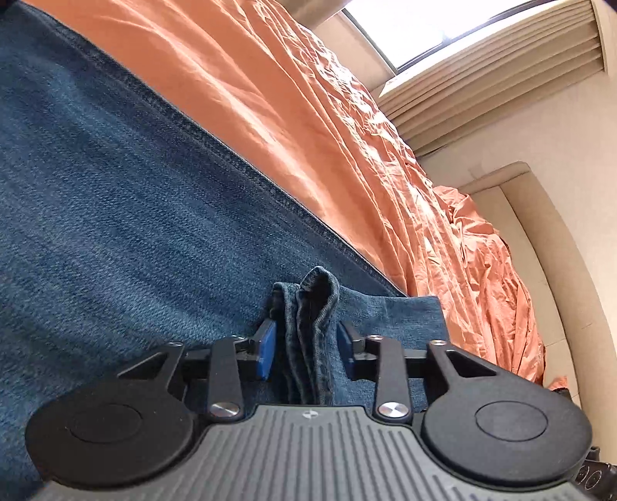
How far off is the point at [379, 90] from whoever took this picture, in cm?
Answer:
148.8
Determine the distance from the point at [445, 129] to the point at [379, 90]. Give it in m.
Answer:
0.574
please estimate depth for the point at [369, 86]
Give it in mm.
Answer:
1529
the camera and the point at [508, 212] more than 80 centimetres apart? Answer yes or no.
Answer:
yes
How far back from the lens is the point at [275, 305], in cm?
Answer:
14.7
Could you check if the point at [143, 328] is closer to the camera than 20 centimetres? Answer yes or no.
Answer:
yes
